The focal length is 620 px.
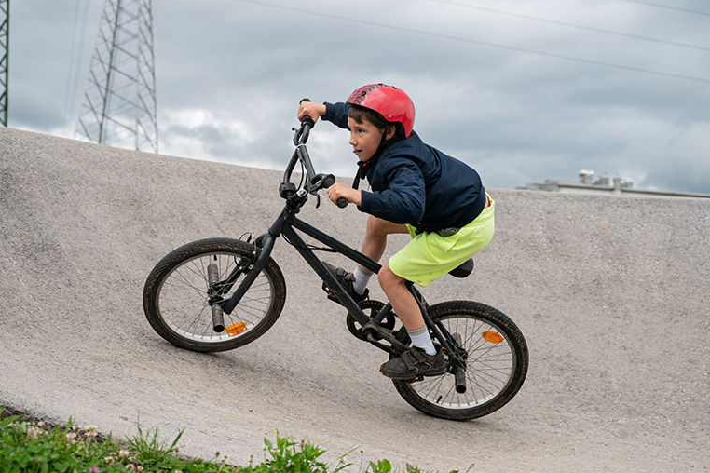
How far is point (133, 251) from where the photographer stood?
5415mm

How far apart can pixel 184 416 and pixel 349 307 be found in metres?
1.17

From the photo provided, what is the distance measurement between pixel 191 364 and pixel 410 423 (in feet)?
4.71

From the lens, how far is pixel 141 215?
591cm

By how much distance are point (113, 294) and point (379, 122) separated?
8.35 ft

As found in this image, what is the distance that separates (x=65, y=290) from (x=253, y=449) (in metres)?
2.38

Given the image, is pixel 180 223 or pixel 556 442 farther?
pixel 180 223

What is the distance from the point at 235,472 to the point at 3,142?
4.86m

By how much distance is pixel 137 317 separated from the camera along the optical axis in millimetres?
4513

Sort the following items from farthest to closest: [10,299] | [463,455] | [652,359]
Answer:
[652,359], [10,299], [463,455]

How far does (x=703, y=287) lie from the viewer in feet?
21.2

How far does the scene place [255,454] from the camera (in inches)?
114

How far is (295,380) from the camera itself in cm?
429

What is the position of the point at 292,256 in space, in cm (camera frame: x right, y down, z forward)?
(-62, 20, 617)

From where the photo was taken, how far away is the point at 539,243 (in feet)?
22.6

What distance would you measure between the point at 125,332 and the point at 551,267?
4.37 meters

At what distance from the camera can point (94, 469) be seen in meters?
2.21

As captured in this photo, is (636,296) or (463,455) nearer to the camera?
(463,455)

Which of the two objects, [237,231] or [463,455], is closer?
[463,455]

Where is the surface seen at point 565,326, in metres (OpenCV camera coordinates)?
(2.00, 0.85, 5.86)

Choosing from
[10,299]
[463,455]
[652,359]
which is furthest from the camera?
[652,359]

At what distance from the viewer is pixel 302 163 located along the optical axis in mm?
3630

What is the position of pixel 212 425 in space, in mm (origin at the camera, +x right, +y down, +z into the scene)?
(-705, 938, 3154)
